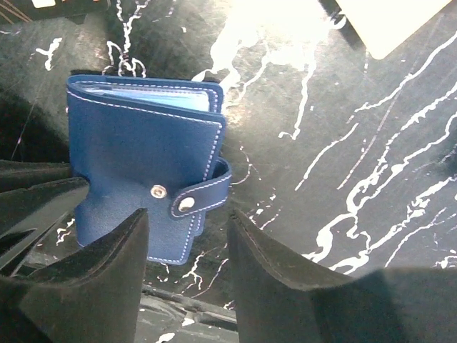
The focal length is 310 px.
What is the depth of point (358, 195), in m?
0.212
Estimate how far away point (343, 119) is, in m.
0.177
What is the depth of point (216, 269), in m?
0.242
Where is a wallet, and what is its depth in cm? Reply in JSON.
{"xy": [147, 123], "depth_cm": 14.9}
